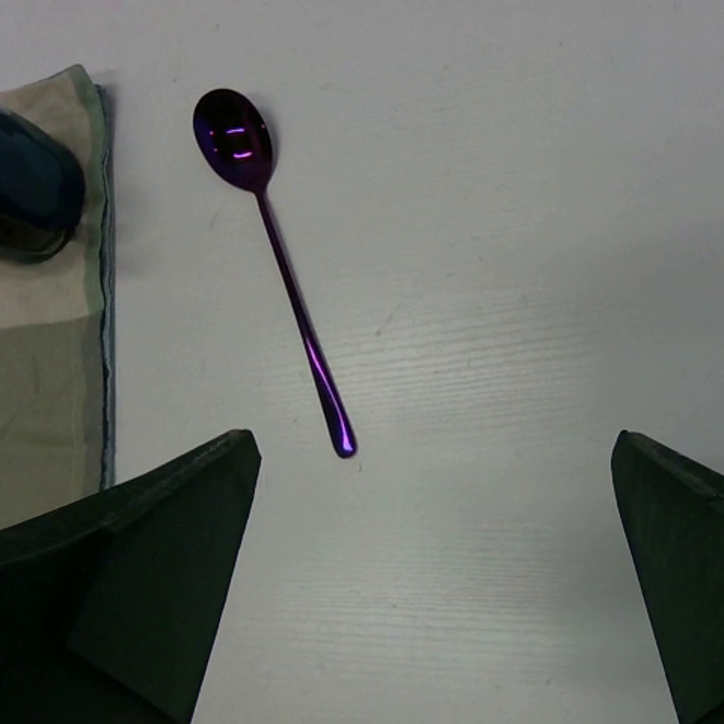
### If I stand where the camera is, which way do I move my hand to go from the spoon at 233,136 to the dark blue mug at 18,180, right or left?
left

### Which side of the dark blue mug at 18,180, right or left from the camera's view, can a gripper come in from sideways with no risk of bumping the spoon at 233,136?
left

